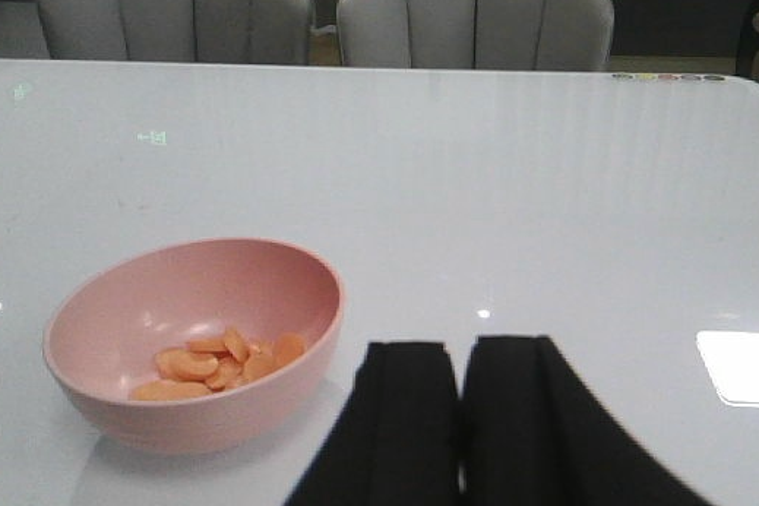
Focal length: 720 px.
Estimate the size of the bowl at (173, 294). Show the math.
Actual size ≈ 12.7 cm
Opposite edges: (44, 345), (334, 345)
Size in the image = 334 - 44 = 290 px
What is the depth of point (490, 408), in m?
0.098
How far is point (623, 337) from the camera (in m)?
0.425
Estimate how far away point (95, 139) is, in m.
0.683
